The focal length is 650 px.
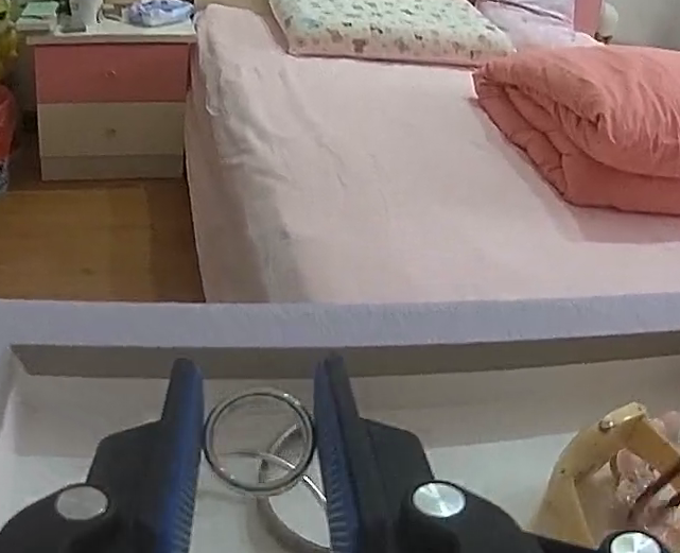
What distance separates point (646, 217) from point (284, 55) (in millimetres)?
962

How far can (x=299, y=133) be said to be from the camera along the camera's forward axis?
1.231 metres

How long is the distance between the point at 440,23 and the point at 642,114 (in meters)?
0.823

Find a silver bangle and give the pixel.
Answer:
[260,446]

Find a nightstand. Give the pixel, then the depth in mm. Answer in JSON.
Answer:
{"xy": [115, 102], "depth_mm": 1699}

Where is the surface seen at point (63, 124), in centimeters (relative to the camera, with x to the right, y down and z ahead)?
(-77.8, -42.4, 169.0)

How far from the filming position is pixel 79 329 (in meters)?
0.271

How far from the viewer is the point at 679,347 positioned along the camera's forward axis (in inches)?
11.63

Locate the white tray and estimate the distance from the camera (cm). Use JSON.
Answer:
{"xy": [39, 362], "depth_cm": 22.1}

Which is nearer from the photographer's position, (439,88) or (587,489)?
(587,489)

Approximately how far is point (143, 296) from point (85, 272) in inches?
6.80

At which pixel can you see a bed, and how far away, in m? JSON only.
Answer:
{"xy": [422, 185], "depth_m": 1.143}

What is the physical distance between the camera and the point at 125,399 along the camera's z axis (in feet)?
0.757

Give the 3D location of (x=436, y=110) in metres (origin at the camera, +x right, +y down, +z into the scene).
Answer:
(0.226, -0.374, 1.453)

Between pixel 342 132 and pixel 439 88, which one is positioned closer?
pixel 342 132

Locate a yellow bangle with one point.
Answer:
[604, 471]

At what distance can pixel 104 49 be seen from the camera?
1.604m

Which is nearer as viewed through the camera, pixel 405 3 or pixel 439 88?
pixel 439 88

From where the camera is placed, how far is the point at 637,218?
1.186m

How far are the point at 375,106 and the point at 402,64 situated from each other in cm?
35.3

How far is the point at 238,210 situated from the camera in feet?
3.582

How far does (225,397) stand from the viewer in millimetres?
243
